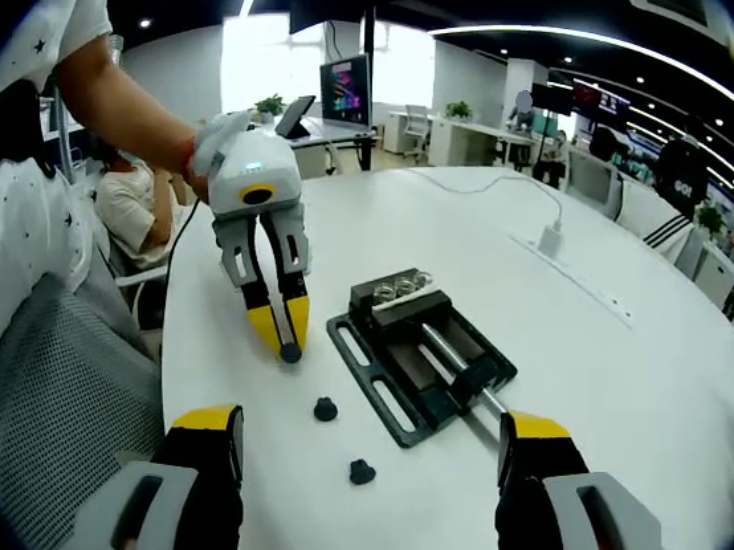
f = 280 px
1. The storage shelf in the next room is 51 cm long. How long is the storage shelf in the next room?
51 cm
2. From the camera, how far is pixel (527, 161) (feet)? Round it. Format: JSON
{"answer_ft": 10}
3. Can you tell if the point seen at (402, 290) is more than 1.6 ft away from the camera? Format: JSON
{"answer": false}
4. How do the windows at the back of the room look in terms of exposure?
They are overexposed and look almost pure white.
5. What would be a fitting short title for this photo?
Grippers at work in an office
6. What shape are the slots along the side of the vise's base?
They are long and narrow with rounded ends.
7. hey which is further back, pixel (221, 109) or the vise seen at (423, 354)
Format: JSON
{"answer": "pixel (221, 109)"}
